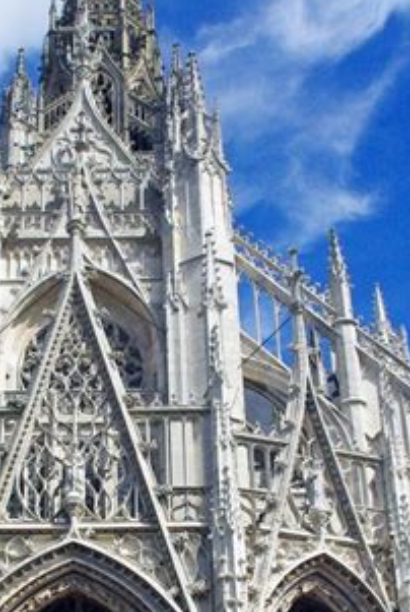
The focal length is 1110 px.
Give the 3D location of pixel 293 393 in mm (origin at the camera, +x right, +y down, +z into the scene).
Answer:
(1773, 1767, 22486)

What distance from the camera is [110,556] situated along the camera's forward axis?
19154 millimetres

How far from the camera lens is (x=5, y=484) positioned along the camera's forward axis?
19.9 meters

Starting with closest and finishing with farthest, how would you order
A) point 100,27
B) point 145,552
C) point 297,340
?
point 145,552 < point 297,340 < point 100,27

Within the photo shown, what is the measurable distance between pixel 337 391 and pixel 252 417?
2252 millimetres

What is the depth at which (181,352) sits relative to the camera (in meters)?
24.9

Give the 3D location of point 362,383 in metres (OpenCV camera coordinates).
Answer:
(3.58, 1.78, 25.61)

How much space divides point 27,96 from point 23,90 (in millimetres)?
234

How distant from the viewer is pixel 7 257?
1072 inches

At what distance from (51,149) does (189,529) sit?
14.6 meters

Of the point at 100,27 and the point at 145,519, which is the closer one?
the point at 145,519

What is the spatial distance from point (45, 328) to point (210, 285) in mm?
4148

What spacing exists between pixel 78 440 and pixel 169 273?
662 centimetres

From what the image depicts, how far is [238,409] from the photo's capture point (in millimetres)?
23628

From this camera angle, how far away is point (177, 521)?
19.9 meters

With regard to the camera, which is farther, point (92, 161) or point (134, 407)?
point (92, 161)

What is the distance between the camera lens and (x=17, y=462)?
66.6 feet

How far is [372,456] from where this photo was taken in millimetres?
22382

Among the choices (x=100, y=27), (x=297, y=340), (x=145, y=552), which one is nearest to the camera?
(x=145, y=552)

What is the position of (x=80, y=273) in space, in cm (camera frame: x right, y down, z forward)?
(-263, -68, 2344)

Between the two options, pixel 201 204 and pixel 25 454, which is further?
pixel 201 204

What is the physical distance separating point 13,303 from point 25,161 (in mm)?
6401

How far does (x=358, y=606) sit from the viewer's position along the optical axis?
20.2 meters
